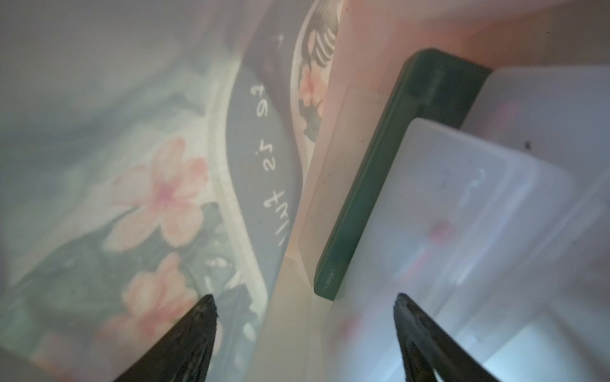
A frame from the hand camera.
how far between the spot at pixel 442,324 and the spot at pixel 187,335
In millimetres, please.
121mm.

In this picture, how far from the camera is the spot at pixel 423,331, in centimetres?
7.4cm.

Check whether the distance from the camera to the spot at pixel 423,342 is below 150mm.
Yes.

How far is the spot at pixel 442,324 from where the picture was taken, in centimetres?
11.2cm.

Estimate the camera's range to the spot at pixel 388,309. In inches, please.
5.4in.

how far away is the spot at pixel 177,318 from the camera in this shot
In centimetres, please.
9.8cm.

